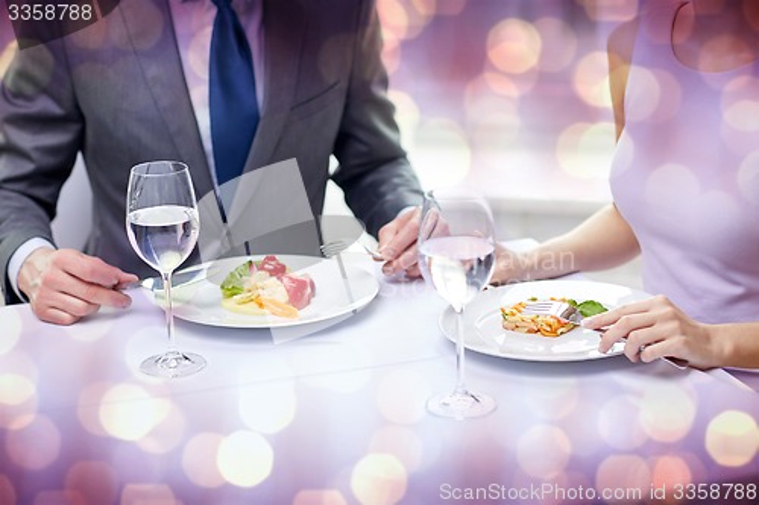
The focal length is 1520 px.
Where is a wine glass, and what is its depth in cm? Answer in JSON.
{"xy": [457, 276], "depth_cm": 142.6}
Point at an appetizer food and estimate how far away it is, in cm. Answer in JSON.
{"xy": [545, 320], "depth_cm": 160.5}
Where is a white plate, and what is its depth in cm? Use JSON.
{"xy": [316, 311], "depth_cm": 168.4}
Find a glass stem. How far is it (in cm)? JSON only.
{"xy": [460, 351], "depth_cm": 147.2}
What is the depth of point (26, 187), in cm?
208.9
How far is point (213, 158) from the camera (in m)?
2.171
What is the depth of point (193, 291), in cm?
174.7
